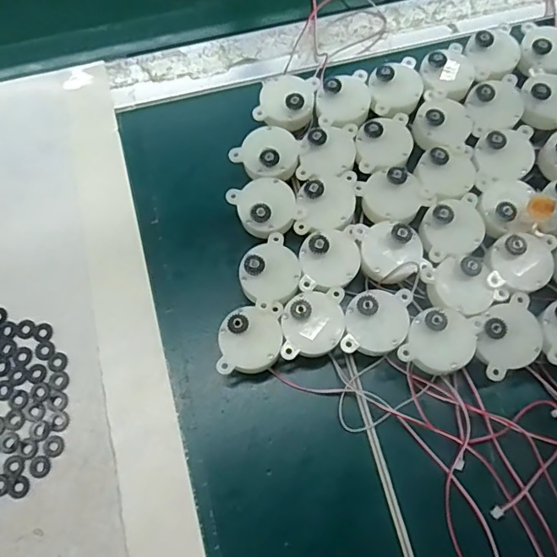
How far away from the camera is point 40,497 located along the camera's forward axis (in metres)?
0.258

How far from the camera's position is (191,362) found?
27.8 centimetres

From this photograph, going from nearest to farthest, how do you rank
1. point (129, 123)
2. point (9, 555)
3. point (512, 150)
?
point (9, 555) → point (512, 150) → point (129, 123)

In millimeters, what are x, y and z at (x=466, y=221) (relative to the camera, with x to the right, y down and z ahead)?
(100, -31, 279)

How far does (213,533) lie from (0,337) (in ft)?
0.510

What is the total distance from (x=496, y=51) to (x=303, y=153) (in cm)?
13.7

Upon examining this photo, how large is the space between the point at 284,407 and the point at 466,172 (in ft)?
0.536

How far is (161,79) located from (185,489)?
0.833ft

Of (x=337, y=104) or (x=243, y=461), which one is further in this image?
(x=337, y=104)

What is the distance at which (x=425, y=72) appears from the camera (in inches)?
12.21

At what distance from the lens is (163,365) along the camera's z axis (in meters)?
0.278

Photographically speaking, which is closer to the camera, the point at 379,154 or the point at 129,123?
the point at 379,154

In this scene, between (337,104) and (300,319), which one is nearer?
(300,319)

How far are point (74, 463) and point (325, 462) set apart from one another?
0.423 ft

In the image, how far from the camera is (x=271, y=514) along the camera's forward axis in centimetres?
25.8

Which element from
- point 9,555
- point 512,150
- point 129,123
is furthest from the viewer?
point 129,123

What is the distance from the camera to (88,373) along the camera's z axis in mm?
276

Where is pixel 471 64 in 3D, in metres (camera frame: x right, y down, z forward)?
(0.115, -0.128, 0.310)

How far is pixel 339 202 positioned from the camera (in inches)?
11.11

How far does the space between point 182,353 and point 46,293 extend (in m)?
0.086

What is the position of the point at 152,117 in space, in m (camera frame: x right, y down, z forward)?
(-0.082, -0.104, 0.331)

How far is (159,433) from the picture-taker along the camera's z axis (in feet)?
0.876

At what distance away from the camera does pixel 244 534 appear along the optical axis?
10.02 inches
